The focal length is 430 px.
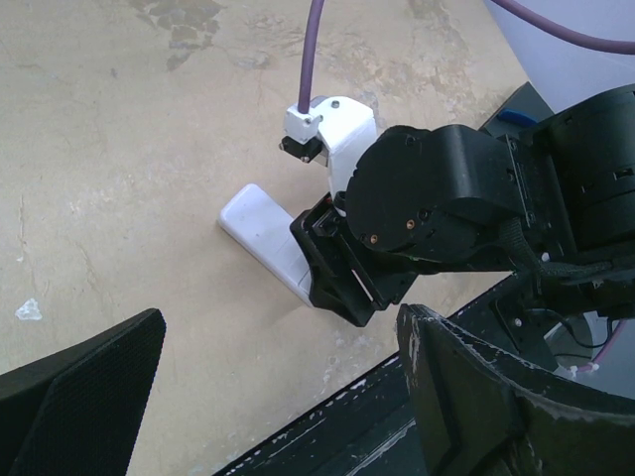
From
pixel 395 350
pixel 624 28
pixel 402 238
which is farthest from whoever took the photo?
pixel 624 28

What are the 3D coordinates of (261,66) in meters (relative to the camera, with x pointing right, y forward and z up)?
(-0.064, 0.484, 0.195)

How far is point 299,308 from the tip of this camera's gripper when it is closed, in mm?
270

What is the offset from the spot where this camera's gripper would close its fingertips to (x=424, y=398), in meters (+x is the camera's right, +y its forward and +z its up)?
(0.042, -0.023, -0.021)

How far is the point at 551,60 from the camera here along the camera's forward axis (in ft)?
2.382

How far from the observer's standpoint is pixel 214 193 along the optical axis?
41.3 cm

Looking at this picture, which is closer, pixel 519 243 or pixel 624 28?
pixel 519 243

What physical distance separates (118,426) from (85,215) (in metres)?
0.291

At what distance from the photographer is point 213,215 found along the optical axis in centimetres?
40.6

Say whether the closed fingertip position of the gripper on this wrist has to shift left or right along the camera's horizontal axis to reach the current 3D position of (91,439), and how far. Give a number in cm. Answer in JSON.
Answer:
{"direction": "left", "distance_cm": 4.3}

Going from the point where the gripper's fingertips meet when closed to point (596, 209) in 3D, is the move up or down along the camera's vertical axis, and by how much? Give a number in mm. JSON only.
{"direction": "up", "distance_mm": 38}

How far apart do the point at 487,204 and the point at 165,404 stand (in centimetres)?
29.1

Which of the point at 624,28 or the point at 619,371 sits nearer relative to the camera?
the point at 619,371

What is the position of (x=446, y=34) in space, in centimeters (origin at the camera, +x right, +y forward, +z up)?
(19.8, 65.5, 31.2)

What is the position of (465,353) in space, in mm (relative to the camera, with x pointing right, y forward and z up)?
(36, 105, -28)

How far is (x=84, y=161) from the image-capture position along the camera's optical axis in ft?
1.214

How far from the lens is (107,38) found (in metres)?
0.415

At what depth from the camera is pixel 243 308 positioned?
391 millimetres

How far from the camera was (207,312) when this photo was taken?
37.6 centimetres

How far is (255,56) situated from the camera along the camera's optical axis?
0.486 meters

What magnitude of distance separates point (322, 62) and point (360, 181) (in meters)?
0.363

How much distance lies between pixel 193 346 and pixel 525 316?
40.2cm

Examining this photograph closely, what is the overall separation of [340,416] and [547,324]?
0.309 meters

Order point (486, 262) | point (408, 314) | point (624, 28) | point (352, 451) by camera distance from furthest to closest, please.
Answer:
point (624, 28) → point (352, 451) → point (486, 262) → point (408, 314)

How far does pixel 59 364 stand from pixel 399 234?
0.142 meters

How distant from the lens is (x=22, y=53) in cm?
37.6
